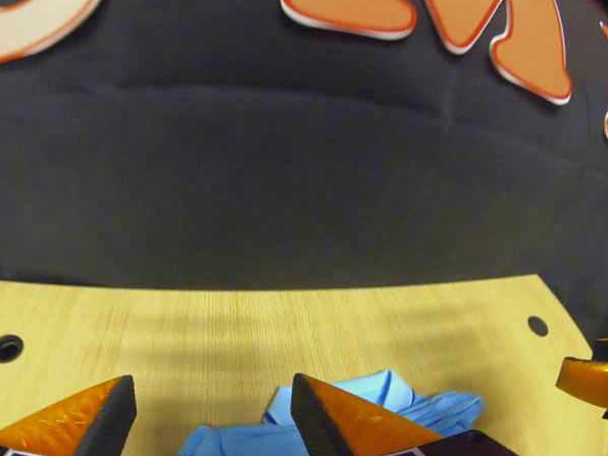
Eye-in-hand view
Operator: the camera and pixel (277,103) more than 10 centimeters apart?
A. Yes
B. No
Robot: A. Yes
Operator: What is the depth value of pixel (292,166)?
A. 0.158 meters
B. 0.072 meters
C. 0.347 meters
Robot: C. 0.347 meters
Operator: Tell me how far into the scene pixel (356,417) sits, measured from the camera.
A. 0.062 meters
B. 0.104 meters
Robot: B. 0.104 meters
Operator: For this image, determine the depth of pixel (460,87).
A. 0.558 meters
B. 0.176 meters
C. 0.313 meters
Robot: C. 0.313 meters
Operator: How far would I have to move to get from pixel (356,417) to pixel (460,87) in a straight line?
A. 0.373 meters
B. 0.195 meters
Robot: A. 0.373 meters
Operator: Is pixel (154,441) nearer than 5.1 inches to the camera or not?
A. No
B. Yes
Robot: A. No
